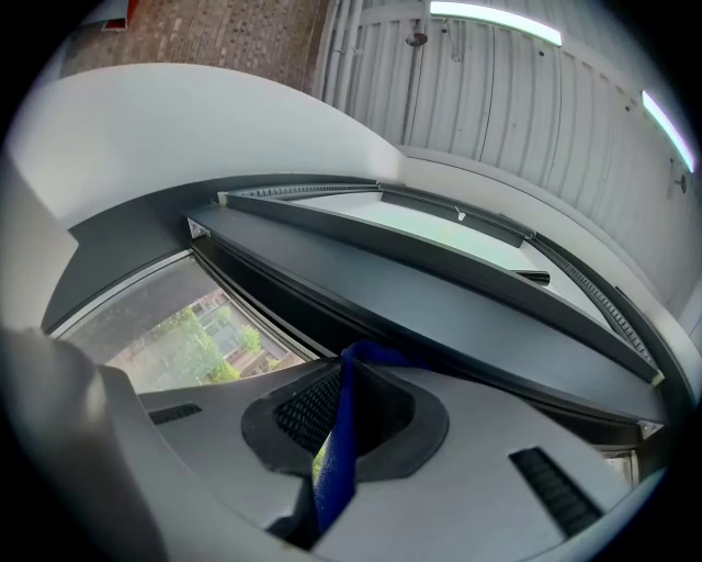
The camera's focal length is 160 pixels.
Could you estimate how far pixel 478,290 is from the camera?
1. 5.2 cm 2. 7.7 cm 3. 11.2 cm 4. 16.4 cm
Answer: 3
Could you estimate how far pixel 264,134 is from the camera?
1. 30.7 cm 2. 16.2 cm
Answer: 1
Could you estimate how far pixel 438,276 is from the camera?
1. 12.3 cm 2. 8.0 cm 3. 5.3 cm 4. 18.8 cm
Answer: 1
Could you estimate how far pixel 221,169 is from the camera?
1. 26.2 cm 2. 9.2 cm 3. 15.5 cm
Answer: 1
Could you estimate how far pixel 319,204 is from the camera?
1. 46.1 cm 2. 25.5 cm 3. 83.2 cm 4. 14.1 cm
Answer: 1
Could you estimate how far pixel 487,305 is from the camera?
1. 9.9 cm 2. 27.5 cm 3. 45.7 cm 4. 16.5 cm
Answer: 1
